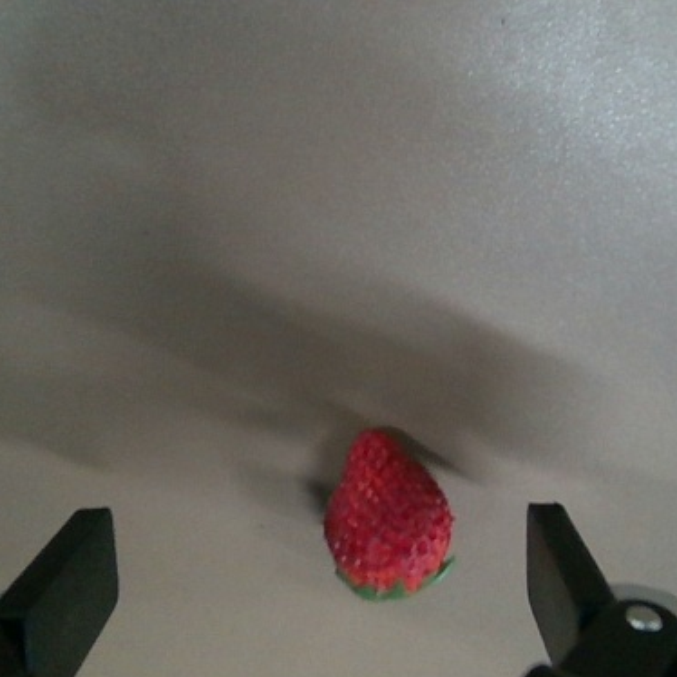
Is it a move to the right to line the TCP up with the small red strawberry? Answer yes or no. Yes
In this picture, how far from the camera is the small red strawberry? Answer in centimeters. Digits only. 16.1
